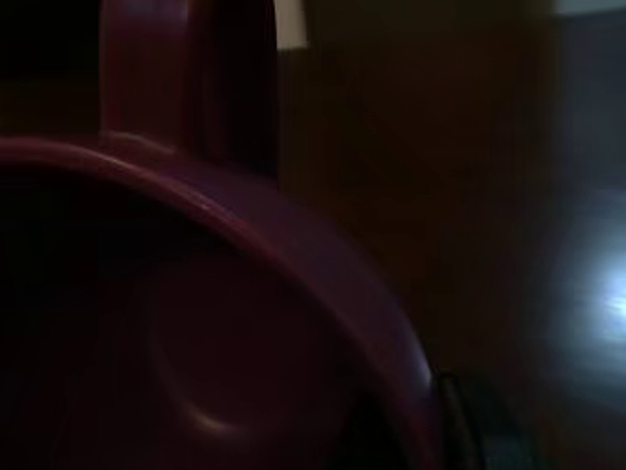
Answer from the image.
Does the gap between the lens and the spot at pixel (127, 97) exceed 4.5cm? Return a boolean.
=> True
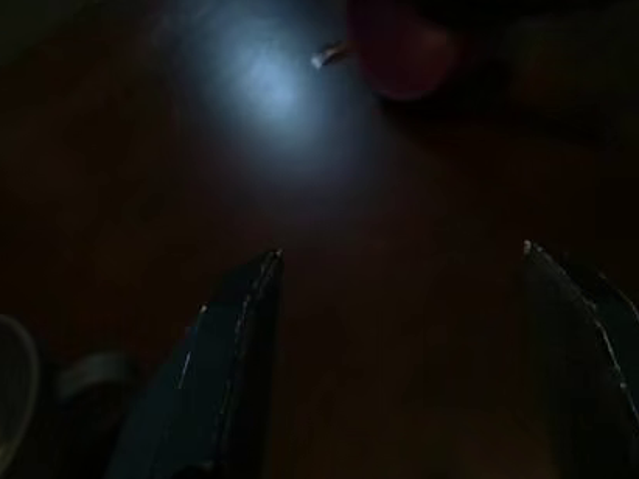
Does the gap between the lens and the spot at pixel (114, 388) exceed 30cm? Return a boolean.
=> False
